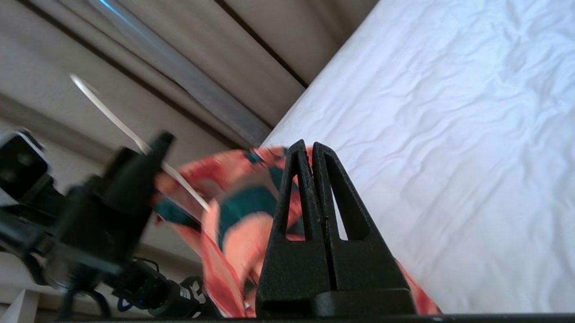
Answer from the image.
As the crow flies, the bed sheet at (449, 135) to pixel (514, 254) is 224 mm.
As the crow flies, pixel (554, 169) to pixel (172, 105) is 1149 mm.
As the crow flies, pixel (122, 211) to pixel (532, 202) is 510 mm.
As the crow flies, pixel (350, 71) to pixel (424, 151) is 349 mm.
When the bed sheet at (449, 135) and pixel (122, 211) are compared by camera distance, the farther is the bed sheet at (449, 135).
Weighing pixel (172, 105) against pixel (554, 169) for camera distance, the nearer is pixel (554, 169).
